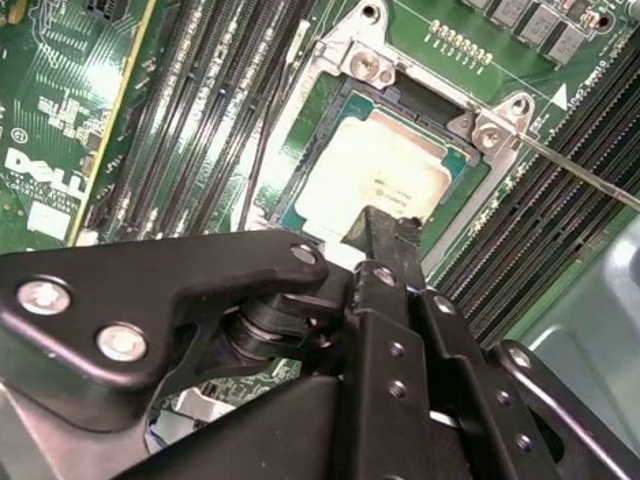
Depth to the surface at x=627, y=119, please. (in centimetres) 17.0cm.
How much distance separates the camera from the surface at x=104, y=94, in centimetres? 17.6cm.
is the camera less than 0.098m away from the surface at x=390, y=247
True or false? False.
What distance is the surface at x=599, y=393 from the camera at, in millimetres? 174mm.
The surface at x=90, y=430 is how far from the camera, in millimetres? 66mm.
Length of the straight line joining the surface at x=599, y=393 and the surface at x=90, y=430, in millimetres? 165mm.
